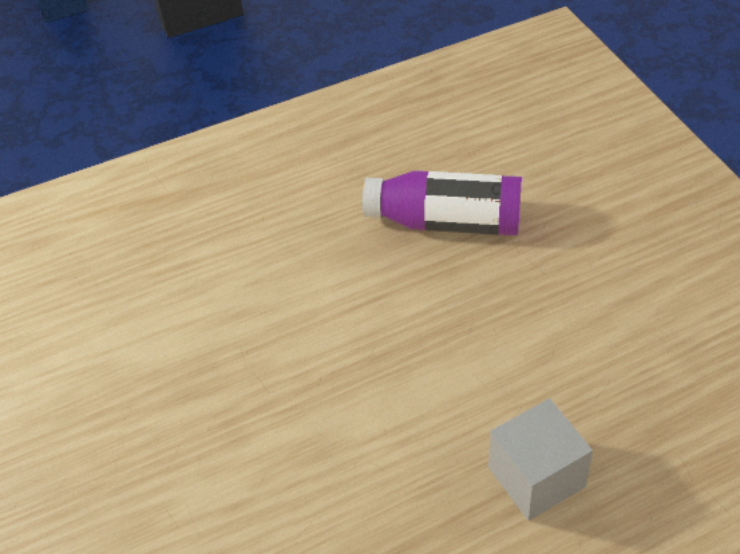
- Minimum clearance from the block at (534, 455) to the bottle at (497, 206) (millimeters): 166
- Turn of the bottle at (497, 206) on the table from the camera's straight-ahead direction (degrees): 78
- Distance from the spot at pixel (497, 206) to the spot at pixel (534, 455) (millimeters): 215
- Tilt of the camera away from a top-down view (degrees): 40
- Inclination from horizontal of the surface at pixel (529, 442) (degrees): 0
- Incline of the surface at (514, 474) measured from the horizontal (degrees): 89
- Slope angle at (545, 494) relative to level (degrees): 90
